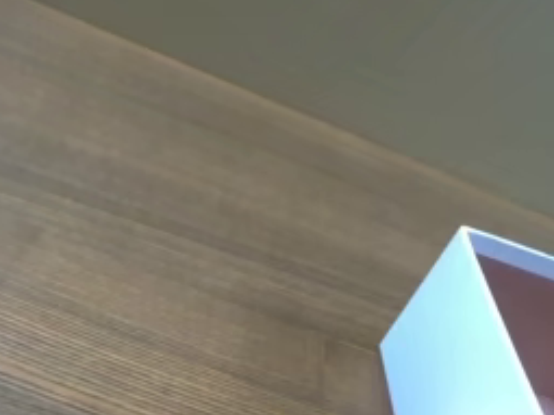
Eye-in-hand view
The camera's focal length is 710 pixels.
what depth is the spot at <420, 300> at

About 37.4 cm from the camera.

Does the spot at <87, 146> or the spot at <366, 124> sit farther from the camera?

Probably the spot at <366, 124>.

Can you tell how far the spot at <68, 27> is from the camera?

Depth: 57.4 cm.

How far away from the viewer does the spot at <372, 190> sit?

56.1 cm from the camera.

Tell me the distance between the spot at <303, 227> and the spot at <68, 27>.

It comes to 26.9 cm.

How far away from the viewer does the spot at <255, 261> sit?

Maybe 42.2 cm.

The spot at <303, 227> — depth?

Looks like 47.6 cm.

